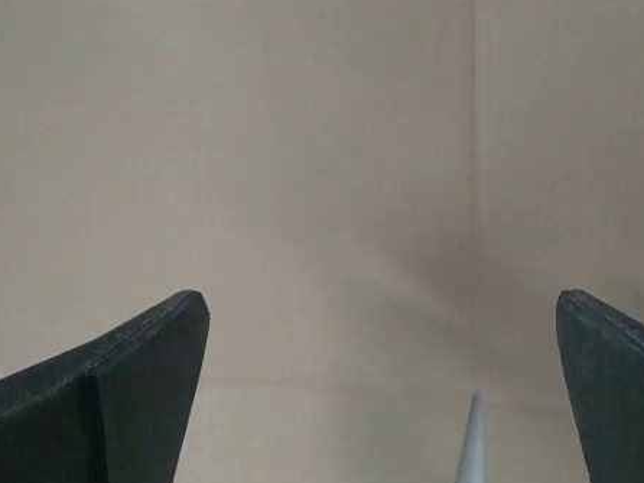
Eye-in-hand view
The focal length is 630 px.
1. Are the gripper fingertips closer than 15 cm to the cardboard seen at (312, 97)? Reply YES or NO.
YES
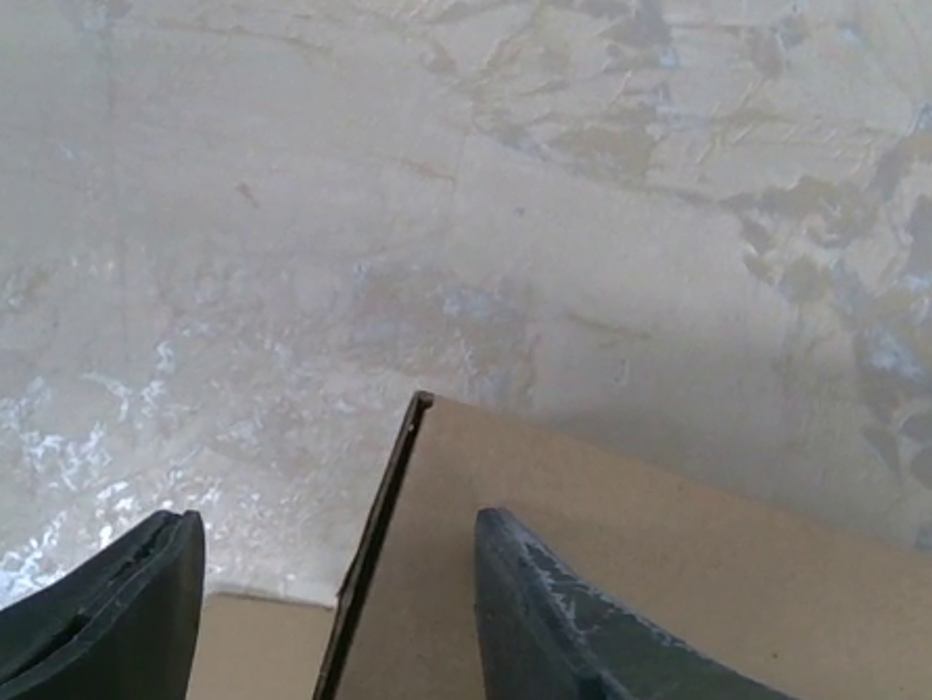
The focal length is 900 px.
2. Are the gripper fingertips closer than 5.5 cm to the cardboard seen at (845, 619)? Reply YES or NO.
NO
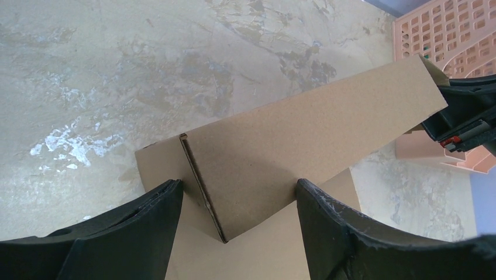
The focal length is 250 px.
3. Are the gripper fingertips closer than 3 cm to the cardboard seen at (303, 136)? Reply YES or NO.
NO
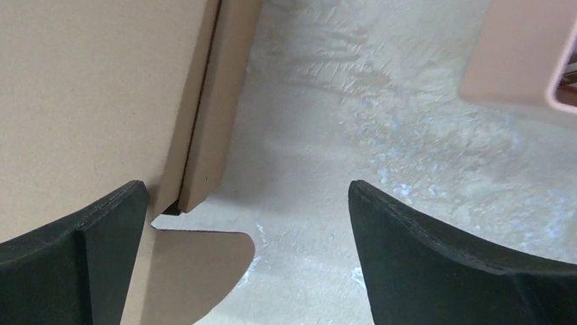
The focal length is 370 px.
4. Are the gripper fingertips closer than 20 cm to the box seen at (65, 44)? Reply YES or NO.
YES
